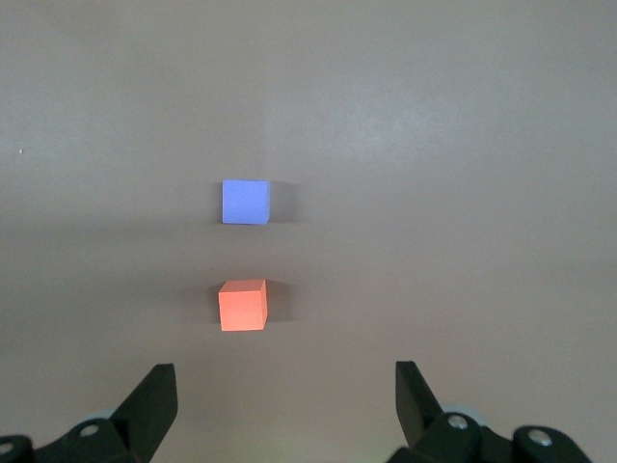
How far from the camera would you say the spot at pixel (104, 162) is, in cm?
56.2 cm

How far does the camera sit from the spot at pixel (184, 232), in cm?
58.3 cm

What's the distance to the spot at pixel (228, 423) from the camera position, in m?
0.644 m

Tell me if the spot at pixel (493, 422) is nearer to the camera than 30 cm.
No

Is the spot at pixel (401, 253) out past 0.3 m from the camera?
Yes

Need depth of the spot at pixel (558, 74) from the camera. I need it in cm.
54.0 cm

